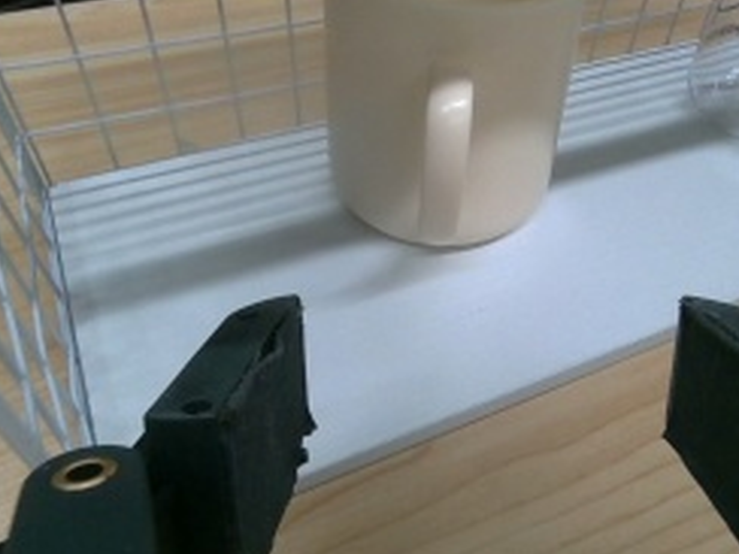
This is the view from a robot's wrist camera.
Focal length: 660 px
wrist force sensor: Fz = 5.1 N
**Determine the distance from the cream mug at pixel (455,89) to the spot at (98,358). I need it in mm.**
134

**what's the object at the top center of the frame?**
It's a cream-colored mug with its handle facing the camera.

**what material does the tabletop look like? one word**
Wood

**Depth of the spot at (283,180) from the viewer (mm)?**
264

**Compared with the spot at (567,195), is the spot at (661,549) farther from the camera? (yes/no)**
No.

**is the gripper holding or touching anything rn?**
No, nothing

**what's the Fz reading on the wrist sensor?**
5.1 N

